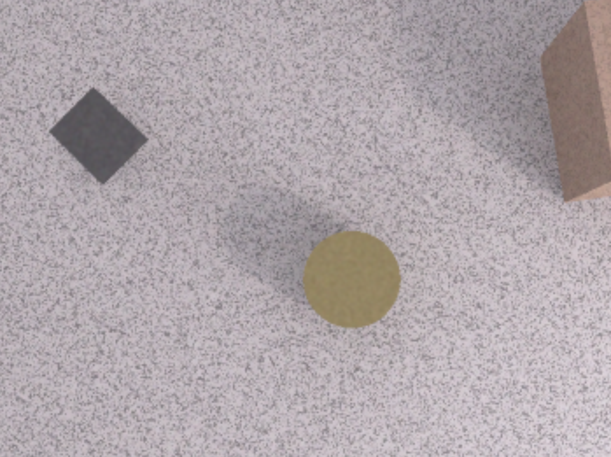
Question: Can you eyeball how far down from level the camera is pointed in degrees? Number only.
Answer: 83

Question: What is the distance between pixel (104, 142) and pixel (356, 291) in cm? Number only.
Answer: 19.8

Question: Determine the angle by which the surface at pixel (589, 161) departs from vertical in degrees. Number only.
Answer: 0

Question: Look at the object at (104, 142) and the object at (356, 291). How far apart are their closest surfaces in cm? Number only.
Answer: 13.8

